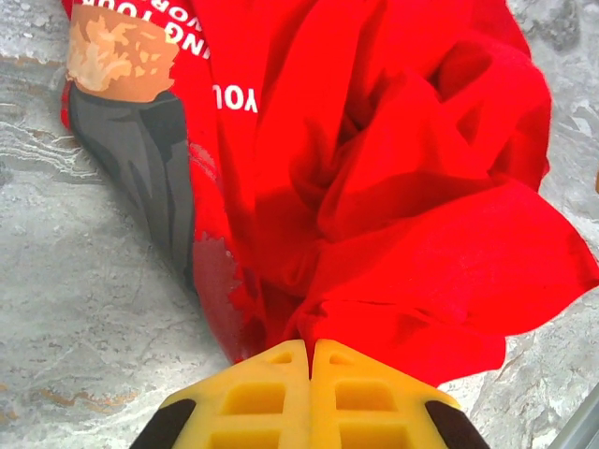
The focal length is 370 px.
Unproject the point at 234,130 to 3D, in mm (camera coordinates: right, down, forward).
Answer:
(-26, -36, 138)

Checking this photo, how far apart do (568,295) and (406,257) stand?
0.092 metres

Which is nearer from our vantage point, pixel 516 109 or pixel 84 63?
pixel 84 63

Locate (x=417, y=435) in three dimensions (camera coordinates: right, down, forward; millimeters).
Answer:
(17, 32, 55)

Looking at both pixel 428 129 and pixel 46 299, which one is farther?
pixel 428 129

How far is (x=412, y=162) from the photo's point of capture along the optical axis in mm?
160

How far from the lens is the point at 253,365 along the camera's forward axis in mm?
76

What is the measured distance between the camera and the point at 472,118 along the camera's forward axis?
0.578 feet

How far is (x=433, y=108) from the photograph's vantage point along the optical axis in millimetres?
162

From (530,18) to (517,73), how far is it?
26.0cm

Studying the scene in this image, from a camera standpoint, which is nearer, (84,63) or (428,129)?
(84,63)

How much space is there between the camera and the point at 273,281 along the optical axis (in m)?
0.156

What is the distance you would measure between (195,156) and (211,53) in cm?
4.0

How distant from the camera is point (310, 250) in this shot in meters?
0.156

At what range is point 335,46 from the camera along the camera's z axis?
16.1cm

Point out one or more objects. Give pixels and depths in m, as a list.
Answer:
- red cloth (402, 207): 0.158 m

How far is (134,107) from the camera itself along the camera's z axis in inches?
5.22

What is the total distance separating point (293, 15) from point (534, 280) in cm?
15.2
